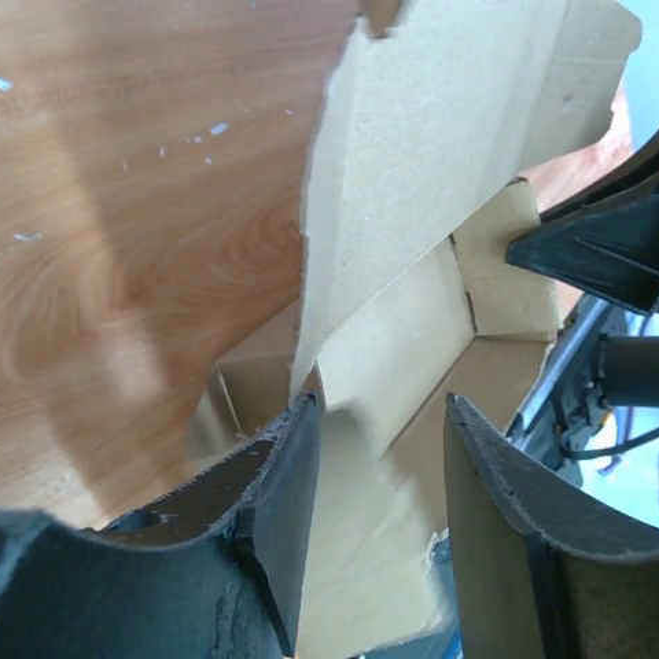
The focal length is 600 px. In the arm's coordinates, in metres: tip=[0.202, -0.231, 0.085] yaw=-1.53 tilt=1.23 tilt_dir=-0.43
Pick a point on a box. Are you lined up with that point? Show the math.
Box: pixel (365, 349)
Spot straight below the gripper: (188, 399)
Offset right in the image: about 0.093 m
Offset up in the image: about 0.023 m
Image right, in the arm's axes = (cos(yaw), sin(yaw)) = (cos(-1.53), sin(-1.53)) = (0.041, -0.999)
Image up, in the arm's axes = (-sin(yaw), cos(yaw)) = (0.999, 0.041)
Move = offset right * image right + offset up * image up = 0.093 * (0.041, -0.999) + 0.023 * (0.999, 0.041) = (0.027, -0.092) m
New position = tip + move = (0.202, -0.231) + (0.027, -0.092) = (0.229, -0.323) m
Length of the move = sqrt(0.027^2 + (-0.092)^2) = 0.096 m
Lined up (within 0.02 m)? 0.096 >= 0.02, so no
